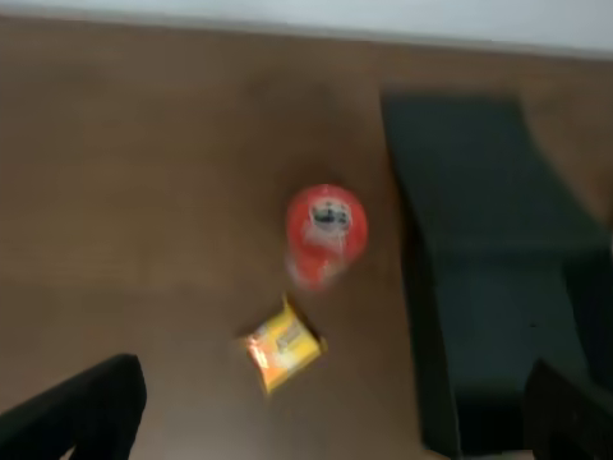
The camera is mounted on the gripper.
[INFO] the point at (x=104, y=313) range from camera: 16.6 inches.
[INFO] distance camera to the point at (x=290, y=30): 22.2 inches.
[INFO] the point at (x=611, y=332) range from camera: 15.7 inches.
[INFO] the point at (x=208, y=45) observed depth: 21.6 inches.
